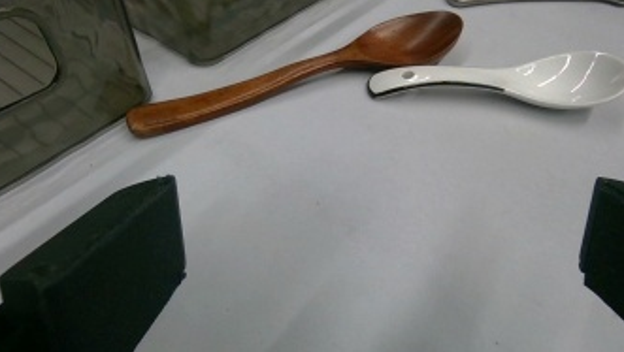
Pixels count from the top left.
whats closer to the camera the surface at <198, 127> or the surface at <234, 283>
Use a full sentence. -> The surface at <198, 127> and the surface at <234, 283> differ in depth, and the closer of them is the surface at <234, 283>.
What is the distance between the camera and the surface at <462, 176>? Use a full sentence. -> The surface at <462, 176> appears at a camera distance of 0.177 metres.
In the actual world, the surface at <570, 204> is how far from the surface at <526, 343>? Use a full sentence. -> A string stretched from the surface at <570, 204> to the surface at <526, 343> would measure 0.070 metres.
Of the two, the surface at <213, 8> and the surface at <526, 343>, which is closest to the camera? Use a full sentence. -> Between the surface at <526, 343> and the surface at <213, 8>, the nearer to the camera turns out to be the surface at <526, 343>.
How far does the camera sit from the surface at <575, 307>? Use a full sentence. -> The camera is separated from the surface at <575, 307> by 0.140 metres.
